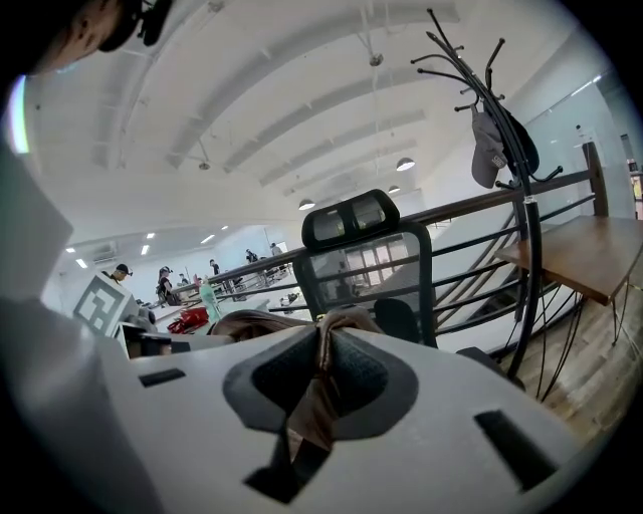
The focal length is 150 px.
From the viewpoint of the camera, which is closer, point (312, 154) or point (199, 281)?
point (199, 281)

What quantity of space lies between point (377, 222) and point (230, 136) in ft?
11.758

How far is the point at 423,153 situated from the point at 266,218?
5.610m

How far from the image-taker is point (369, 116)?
8.982ft

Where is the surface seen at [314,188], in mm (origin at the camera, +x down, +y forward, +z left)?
(-2342, 5228, 271)

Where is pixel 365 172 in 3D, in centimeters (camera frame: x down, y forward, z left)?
(-275.1, 470.1, -145.6)

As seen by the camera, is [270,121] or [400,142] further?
[400,142]

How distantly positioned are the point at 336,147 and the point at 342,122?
30.82 inches

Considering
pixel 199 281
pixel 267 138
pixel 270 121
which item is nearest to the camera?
pixel 199 281

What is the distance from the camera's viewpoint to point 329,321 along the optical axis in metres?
0.103

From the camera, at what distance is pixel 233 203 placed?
4.016 m

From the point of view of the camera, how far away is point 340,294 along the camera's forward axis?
1.772 feet

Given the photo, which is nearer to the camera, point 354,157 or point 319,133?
point 319,133

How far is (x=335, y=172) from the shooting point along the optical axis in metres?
4.591

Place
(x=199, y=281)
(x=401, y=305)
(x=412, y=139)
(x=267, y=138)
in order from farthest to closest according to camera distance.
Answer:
(x=412, y=139) > (x=267, y=138) > (x=199, y=281) > (x=401, y=305)

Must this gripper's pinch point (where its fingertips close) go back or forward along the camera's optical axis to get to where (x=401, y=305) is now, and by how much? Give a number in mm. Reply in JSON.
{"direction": "forward", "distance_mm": 352}

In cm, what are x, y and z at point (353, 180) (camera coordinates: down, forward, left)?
(-257.5, 500.5, -108.7)

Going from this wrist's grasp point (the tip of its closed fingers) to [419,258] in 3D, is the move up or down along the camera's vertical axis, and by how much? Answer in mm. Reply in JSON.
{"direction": "up", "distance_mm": 34}

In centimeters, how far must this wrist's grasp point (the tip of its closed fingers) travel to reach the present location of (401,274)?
46.0

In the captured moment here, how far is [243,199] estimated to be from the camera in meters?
4.262

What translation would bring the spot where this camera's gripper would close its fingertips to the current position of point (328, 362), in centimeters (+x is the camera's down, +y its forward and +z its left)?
(2.6, -1.2, -1.1)

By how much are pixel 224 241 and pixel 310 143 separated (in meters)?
5.078

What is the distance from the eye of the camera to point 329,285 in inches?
21.99

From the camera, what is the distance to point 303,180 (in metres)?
4.787

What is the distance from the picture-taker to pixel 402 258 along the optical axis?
1.569 ft

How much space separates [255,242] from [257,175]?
2796mm

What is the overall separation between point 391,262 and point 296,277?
36.2 centimetres
